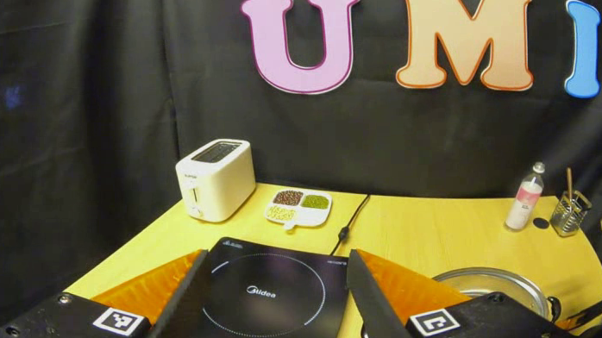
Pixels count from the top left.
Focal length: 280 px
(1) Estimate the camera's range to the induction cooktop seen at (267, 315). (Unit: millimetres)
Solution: 355 millimetres
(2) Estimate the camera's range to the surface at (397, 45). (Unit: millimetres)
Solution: 524 millimetres
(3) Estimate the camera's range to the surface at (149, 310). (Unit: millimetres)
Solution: 82 millimetres
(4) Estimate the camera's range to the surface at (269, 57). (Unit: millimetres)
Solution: 627 millimetres
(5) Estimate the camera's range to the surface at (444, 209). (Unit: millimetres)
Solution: 617 millimetres
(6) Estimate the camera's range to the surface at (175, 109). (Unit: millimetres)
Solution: 769 millimetres
